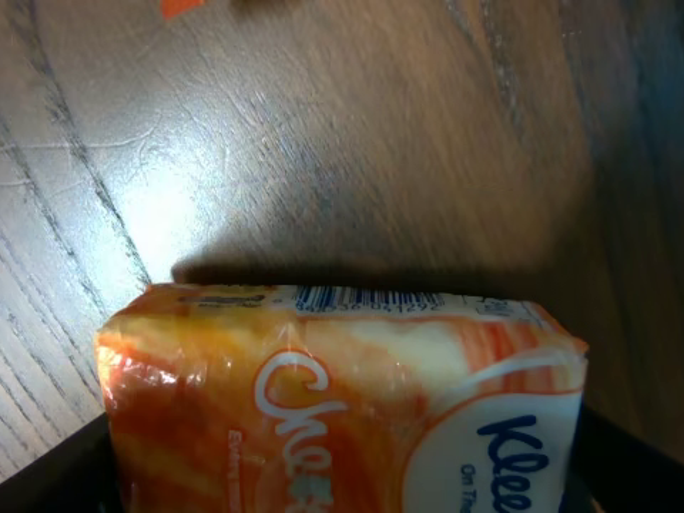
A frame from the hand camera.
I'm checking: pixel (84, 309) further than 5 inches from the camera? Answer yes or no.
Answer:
No.
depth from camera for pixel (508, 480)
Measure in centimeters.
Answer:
6.9
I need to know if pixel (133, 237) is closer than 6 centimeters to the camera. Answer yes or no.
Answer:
No.
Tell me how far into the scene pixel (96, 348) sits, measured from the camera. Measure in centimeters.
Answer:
7.0
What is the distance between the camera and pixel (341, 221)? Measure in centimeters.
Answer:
8.9
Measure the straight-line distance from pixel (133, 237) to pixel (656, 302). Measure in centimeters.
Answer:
10.4
